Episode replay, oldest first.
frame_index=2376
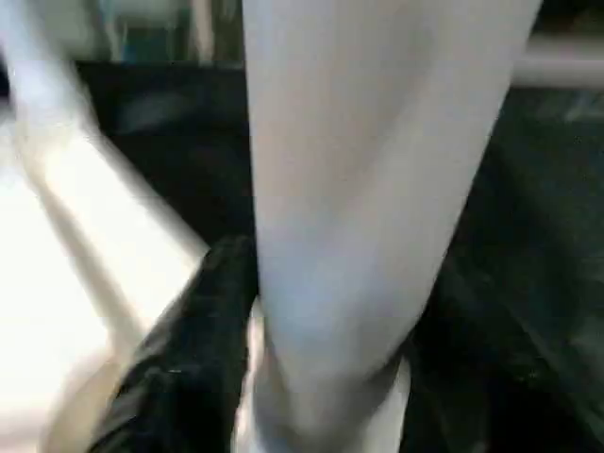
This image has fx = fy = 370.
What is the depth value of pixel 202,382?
Around 0.058 m.
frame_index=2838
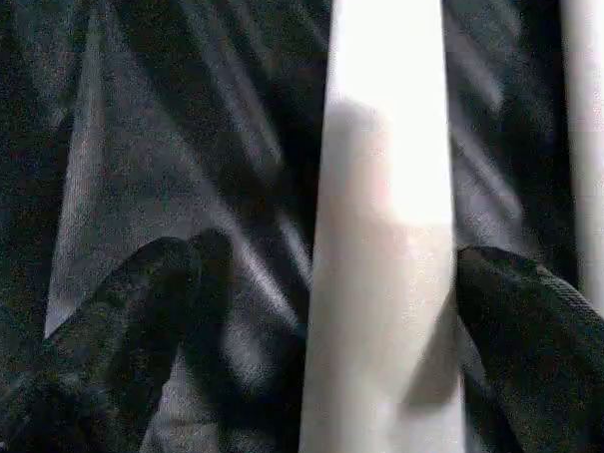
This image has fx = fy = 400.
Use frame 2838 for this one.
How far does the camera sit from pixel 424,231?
Roughly 0.094 m.
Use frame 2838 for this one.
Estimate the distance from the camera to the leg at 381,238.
Roughly 0.092 m from the viewpoint.
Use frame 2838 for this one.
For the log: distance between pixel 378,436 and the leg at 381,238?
roughly 0.042 m
